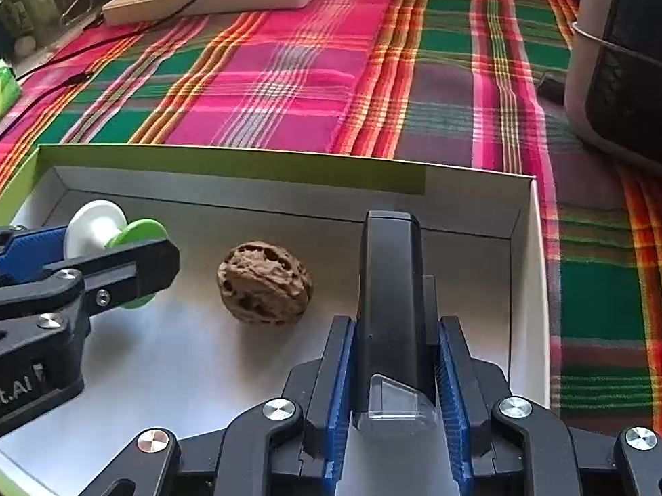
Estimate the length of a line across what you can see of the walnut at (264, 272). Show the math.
Real size: about 2.6 cm
Opposite edges: (263, 324), (266, 243)
Size in pixels = sqrt((266 - 263)^2 + (324 - 243)^2) = 81 px
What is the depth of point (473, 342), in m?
0.133
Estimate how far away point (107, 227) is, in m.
0.127
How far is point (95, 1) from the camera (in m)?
0.406
